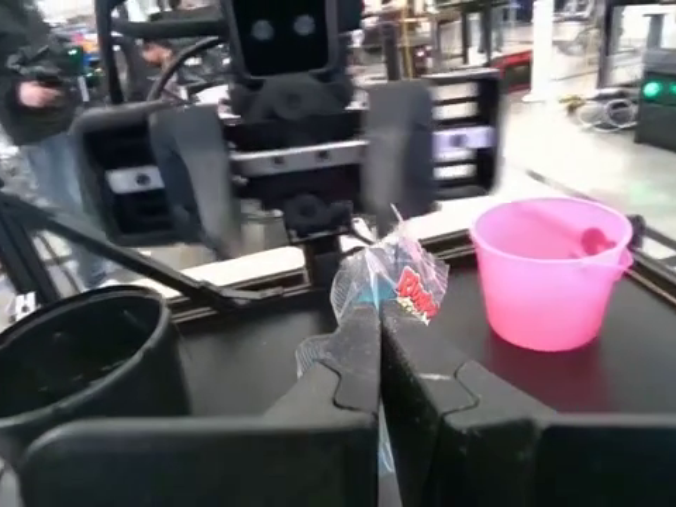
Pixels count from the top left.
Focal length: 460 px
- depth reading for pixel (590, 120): 369 cm.
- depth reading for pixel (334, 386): 7 cm.
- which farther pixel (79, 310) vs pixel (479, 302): Pixel (479, 302).
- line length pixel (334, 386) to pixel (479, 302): 53 cm.
